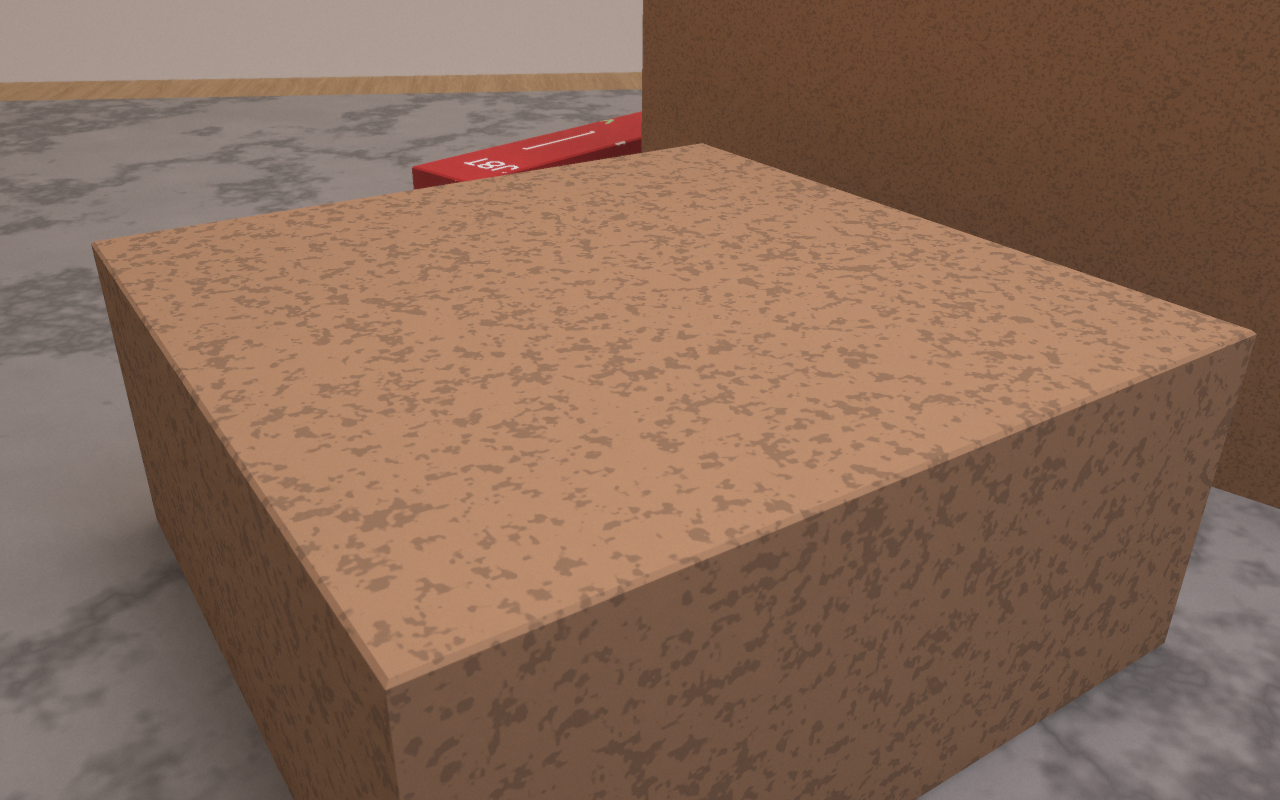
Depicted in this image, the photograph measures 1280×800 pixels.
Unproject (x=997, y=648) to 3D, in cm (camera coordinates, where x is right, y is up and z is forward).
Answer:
(7.0, -4.9, 20.9)

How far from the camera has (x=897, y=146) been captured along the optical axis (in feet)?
1.162

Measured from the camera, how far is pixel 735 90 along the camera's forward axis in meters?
0.389

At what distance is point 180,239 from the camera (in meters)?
0.266

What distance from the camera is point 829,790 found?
0.193 m

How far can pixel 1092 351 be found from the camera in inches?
8.28

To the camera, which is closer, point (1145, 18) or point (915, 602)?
point (915, 602)

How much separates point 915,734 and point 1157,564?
7.6cm

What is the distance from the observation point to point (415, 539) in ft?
0.495

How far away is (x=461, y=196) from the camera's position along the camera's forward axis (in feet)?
0.988

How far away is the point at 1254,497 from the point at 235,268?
292 millimetres

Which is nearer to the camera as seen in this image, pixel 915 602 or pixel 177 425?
pixel 915 602

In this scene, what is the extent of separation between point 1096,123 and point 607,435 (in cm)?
21.0

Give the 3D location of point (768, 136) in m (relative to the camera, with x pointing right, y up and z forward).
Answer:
(0.047, 0.096, 0.386)

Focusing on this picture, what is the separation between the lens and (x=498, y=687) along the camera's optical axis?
0.135m

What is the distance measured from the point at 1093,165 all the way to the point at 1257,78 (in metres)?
0.047

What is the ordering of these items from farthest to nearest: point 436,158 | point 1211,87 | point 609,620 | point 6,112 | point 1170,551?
1. point 6,112
2. point 436,158
3. point 1211,87
4. point 1170,551
5. point 609,620
